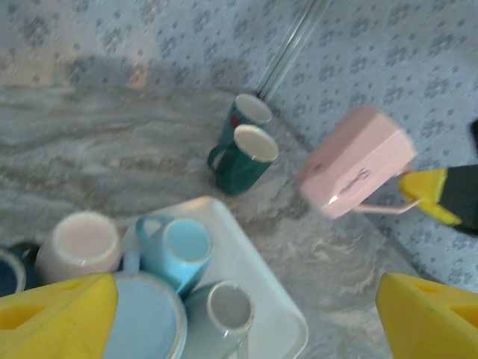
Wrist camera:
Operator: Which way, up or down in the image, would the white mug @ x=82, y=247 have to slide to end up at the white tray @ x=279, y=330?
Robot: down
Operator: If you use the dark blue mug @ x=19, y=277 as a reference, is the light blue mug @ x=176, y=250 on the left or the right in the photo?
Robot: right
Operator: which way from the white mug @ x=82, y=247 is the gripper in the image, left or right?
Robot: right
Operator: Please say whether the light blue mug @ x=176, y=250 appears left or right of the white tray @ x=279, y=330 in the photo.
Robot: left
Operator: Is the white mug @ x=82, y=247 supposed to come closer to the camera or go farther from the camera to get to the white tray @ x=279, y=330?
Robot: farther
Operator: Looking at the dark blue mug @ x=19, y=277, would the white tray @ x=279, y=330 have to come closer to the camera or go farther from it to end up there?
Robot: closer
